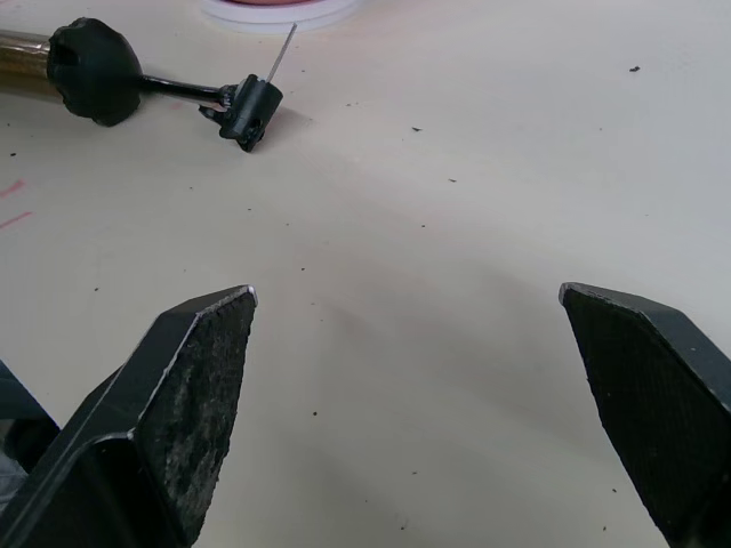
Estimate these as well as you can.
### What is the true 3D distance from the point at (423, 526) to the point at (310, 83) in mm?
about 212 mm

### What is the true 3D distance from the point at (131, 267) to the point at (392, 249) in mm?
about 95 mm

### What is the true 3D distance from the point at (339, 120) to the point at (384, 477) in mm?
about 163 mm

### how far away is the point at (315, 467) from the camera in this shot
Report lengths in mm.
about 110 mm

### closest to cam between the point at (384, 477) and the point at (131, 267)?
the point at (384, 477)

